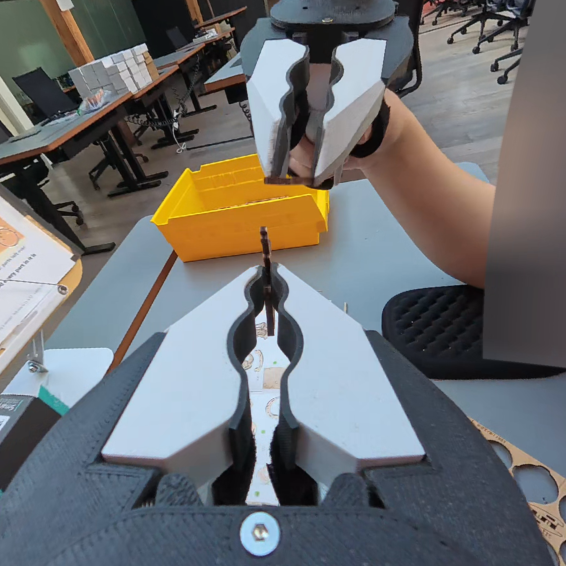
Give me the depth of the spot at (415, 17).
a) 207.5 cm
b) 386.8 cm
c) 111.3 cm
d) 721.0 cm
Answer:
a) 207.5 cm
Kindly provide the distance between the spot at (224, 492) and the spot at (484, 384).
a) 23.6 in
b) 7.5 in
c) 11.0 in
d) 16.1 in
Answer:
c) 11.0 in
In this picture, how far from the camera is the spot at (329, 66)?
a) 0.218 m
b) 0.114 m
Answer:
a) 0.218 m
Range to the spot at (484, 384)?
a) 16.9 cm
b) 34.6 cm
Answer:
b) 34.6 cm
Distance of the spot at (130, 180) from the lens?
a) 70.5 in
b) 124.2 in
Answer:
b) 124.2 in
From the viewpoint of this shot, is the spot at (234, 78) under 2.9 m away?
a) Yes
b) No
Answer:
a) Yes
